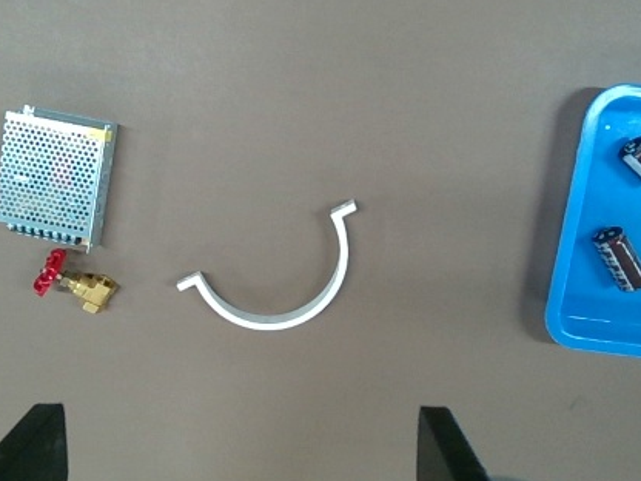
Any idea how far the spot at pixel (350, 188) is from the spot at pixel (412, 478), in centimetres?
33.3
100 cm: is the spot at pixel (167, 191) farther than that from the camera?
nope
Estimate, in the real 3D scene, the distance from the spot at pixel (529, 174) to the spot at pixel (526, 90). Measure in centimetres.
8.4
